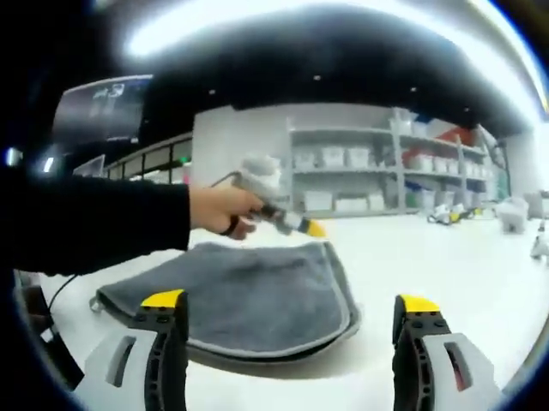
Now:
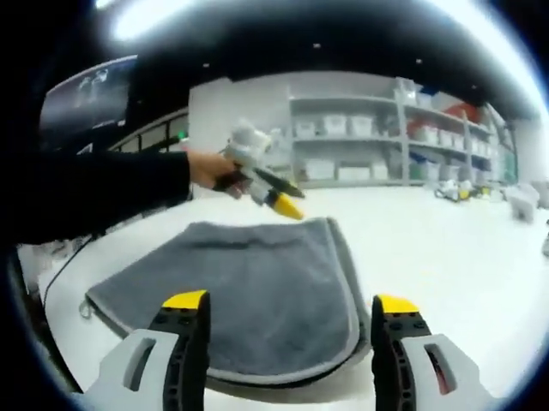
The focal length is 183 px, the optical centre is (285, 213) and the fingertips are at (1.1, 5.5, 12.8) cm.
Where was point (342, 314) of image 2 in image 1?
[335, 309]
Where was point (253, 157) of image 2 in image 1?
[268, 186]
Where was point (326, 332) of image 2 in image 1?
[321, 322]
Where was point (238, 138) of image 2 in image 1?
[252, 167]
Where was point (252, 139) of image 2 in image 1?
[267, 169]
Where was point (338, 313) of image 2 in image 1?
[332, 309]
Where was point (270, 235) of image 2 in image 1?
[272, 254]
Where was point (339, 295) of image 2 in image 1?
[333, 298]
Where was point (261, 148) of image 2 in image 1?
[275, 178]
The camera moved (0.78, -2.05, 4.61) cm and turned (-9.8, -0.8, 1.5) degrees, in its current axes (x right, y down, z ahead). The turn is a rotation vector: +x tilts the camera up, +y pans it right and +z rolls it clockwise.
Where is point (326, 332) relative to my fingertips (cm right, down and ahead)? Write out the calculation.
Match in image 1: (321, 322)
Lens distortion: too large to triangulate
Depth ~ 12.1 cm
Right of the camera ~ 3.2 cm
Down from the camera ~ 9.5 cm
From the fingertips = (right, down, depth) - fingertips = (3.2, 9.5, 12.1) - (1.1, 5.5, 12.8) = (2.1, 4.0, -0.7) cm
Between the fingers? no
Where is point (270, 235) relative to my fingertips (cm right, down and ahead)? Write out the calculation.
Match in image 1: (272, 254)
Lens distortion: too large to triangulate
Depth ~ 35.5 cm
Right of the camera = (x - centre x) * depth / focal length = (270 - 285) * 35.5 / 183 = -2.9 cm
Down from the camera = (y - centre y) * depth / focal length = (235 - 213) * 35.5 / 183 = 4.3 cm
From the fingertips = (right, down, depth) - fingertips = (-2.9, 4.3, 35.5) - (1.1, 5.5, 12.8) = (-4.0, -1.2, 22.7) cm
Between the fingers? no
